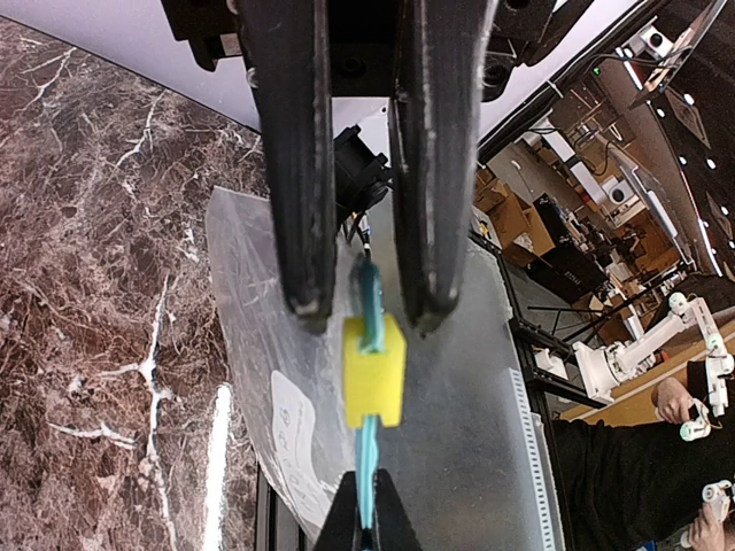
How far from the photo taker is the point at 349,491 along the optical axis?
7.8 centimetres

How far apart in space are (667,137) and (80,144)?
5502 millimetres

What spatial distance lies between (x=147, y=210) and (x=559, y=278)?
363.7 cm

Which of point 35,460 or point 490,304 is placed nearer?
point 35,460

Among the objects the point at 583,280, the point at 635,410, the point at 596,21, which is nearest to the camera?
the point at 596,21

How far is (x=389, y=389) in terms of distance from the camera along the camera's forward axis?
74mm

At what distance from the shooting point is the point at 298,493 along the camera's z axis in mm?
315

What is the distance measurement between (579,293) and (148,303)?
3990mm

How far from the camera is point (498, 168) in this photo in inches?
137.83

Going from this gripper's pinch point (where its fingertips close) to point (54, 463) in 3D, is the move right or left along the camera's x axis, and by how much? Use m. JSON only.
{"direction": "left", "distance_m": 0.222}

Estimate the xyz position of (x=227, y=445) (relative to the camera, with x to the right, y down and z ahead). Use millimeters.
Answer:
(-111, 144, 304)

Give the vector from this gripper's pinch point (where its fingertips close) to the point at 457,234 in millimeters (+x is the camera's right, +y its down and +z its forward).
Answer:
(11, -60, -41)

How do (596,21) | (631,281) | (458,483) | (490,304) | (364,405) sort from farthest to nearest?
(631,281) → (490,304) → (596,21) → (458,483) → (364,405)

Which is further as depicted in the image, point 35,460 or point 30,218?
point 30,218

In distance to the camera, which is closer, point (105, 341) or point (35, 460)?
point (35, 460)

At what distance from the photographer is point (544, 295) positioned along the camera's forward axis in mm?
3308

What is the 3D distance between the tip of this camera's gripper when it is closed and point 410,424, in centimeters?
37.8

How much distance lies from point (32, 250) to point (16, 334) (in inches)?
3.25

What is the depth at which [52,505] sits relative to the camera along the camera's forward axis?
0.19m

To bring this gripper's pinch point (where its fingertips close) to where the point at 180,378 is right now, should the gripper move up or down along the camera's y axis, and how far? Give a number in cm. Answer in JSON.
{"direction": "down", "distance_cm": 3.3}

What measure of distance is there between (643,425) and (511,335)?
47.5cm

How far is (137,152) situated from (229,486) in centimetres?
38.1

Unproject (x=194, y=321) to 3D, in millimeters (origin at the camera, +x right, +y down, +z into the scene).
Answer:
(-154, 42, 349)

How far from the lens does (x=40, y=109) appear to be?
1.101 feet

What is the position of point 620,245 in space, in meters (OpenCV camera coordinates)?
(3.045, -0.373, 3.855)

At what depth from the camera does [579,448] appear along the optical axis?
2.481 feet

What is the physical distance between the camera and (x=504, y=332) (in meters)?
0.73
